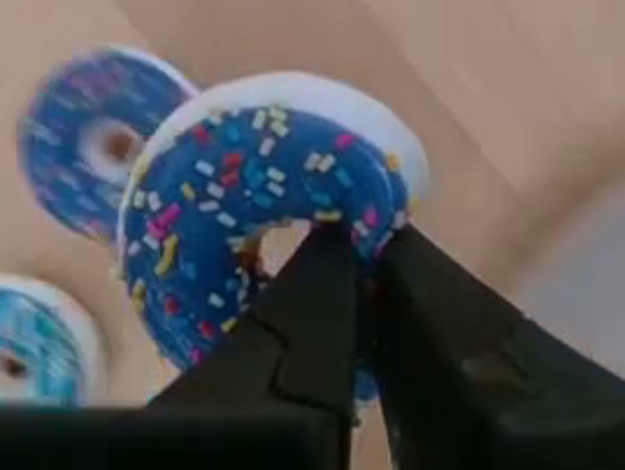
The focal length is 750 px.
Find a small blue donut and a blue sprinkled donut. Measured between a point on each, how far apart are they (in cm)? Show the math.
Small blue donut: at (112, 94), depth ≈ 18.7 cm
Blue sprinkled donut: at (282, 147), depth ≈ 10.0 cm
Offset in the image plane ≈ 4.5 cm
Depth offset = 18.7 − 10.0 = 8.7 cm
Straight-line distance = √(offset in the image plane² + depth offset²) = √(4.5² + 8.7²) = 9.8 cm
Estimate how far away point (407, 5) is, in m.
0.19
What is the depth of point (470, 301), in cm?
7.8
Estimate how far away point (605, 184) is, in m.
0.19
